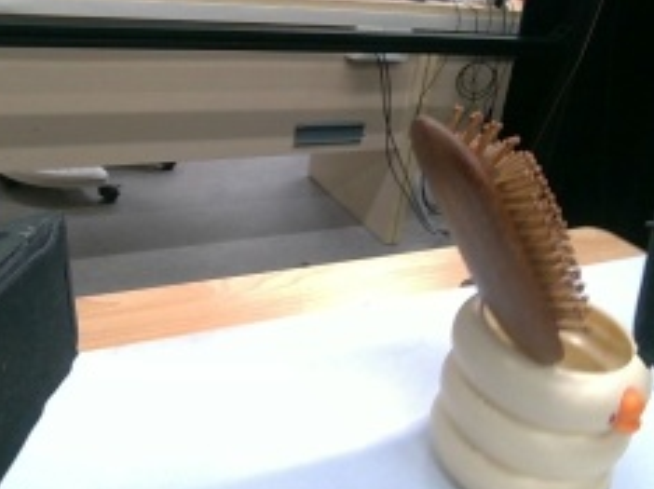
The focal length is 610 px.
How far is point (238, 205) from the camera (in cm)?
206.6
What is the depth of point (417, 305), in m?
0.513
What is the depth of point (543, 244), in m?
0.258
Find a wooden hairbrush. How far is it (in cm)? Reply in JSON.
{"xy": [487, 180], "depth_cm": 24.2}
